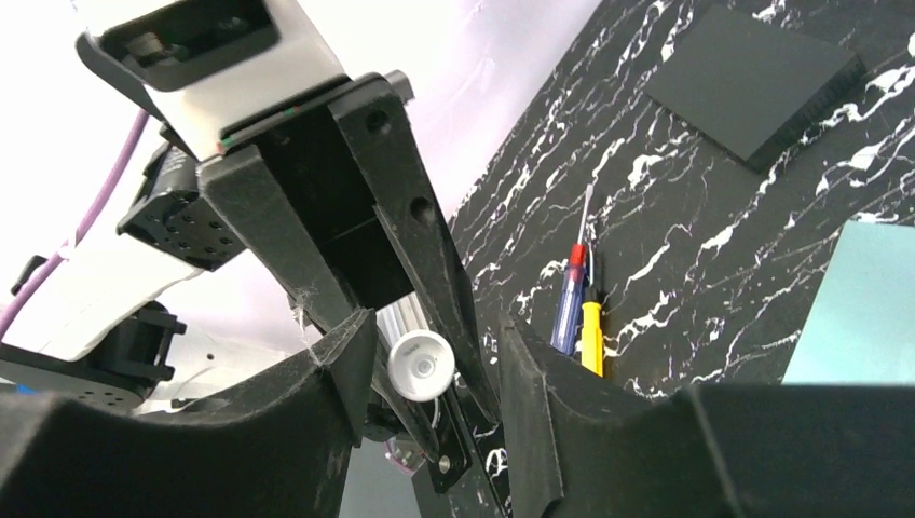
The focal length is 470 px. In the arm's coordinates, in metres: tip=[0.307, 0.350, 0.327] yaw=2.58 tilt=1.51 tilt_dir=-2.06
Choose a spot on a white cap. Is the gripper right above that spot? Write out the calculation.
White cap: pixel (419, 365)
Spot straight below the gripper: (799, 449)
Offset right in the picture: about 0.000 m
Offset up in the picture: about -0.017 m, after correcting for the viewing angle (in raw pixels, the point is above the landing spot)
Picture right, in the arm's axes = (cos(yaw), sin(yaw)) = (cos(2.58), sin(2.58)) = (-0.846, 0.533)
Picture up, in the arm's axes = (-sin(yaw), cos(yaw)) = (-0.533, -0.846)
Move = offset right * picture right + offset up * picture up = 0.000 * (-0.846, 0.533) + (-0.017) * (-0.533, -0.846) = (0.009, 0.014) m
Goal = tip + move = (0.307, 0.350) + (0.009, 0.014) = (0.316, 0.364) m
Distance to move = sqrt(0.009^2 + 0.014^2) = 0.017 m
Lined up (within 0.02 m)? 0.017 < 0.02, so yes
